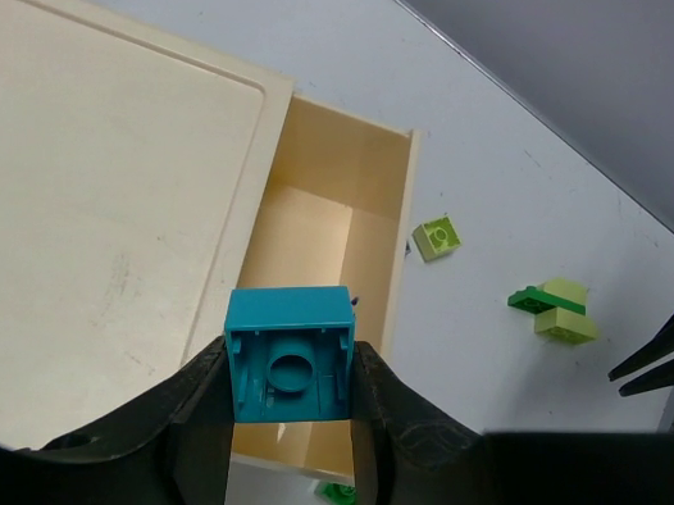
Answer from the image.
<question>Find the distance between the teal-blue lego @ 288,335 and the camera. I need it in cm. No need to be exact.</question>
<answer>About 13 cm.</answer>
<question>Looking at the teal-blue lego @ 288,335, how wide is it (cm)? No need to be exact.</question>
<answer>Around 3 cm, I'd say.</answer>
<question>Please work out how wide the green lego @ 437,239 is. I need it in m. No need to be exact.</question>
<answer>Best guess: 0.04 m.</answer>
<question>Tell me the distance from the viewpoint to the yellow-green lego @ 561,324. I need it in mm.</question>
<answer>Approximately 463 mm.</answer>
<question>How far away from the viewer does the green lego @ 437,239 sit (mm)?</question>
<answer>That's 467 mm.</answer>
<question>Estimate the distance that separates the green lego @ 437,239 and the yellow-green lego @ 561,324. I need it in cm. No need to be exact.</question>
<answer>About 14 cm.</answer>
